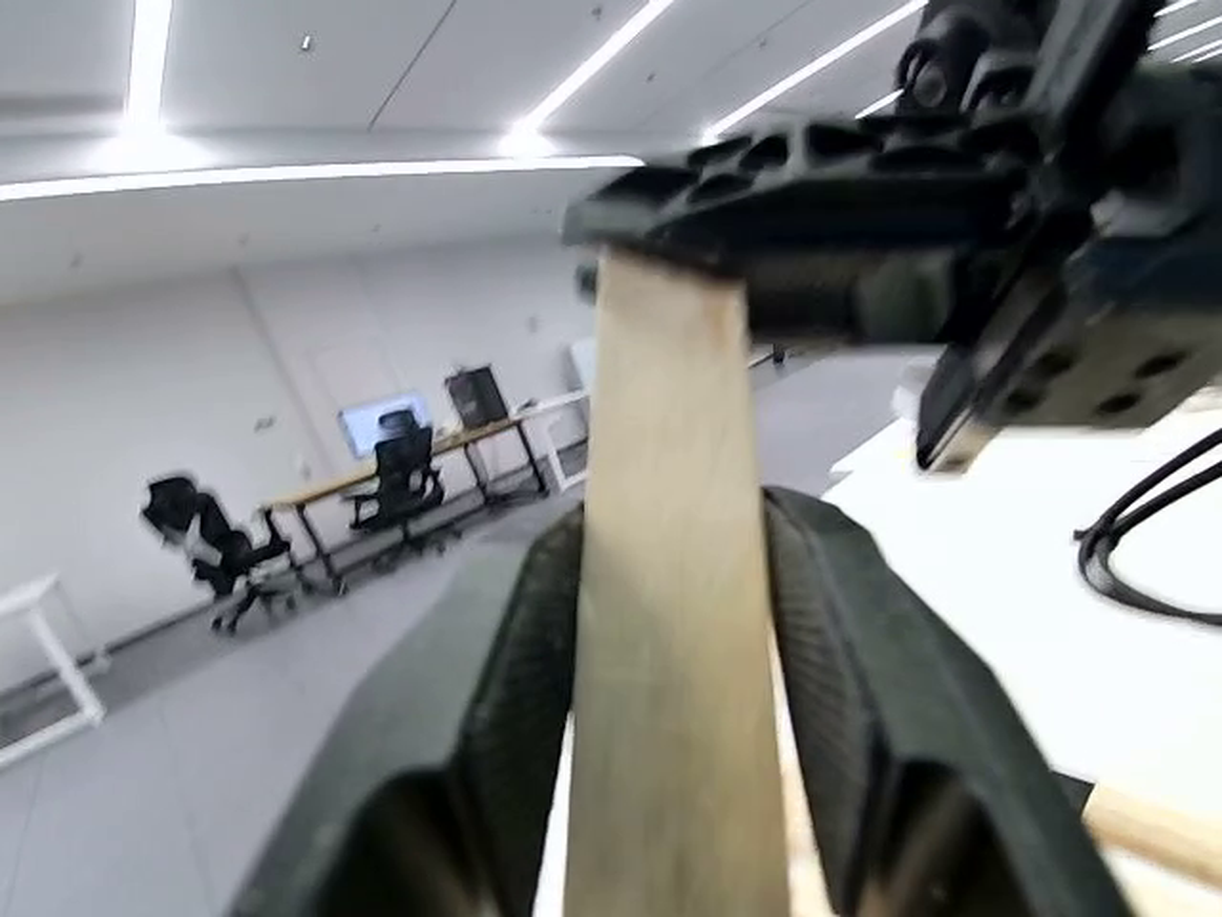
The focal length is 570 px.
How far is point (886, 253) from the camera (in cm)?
11.1
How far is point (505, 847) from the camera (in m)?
0.060
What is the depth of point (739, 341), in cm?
10.1
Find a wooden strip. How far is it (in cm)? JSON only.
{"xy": [676, 822], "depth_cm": 7.2}
